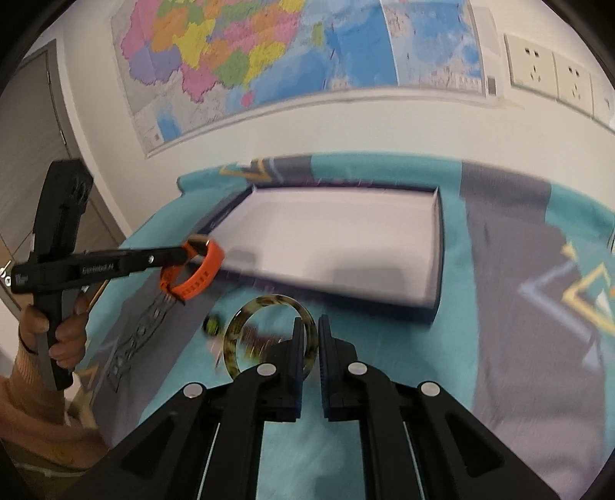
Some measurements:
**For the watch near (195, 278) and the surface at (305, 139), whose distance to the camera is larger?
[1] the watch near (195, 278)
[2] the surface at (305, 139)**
2

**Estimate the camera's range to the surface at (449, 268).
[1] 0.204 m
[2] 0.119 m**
1

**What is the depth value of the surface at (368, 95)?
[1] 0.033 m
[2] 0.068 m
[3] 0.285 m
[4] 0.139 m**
3

